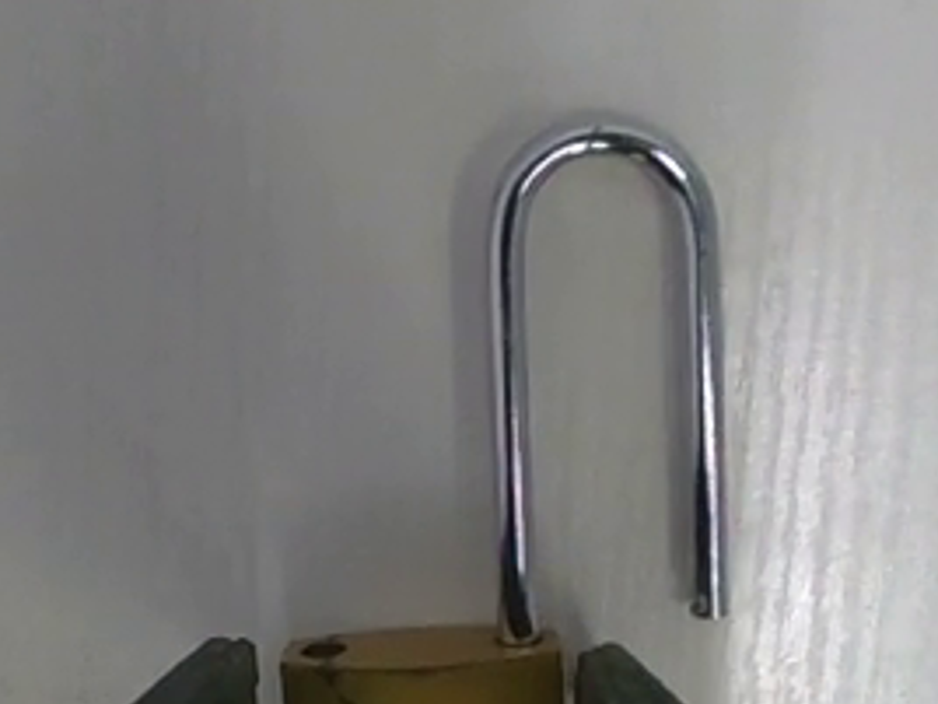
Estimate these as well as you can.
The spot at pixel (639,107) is 0.000 metres above the table.
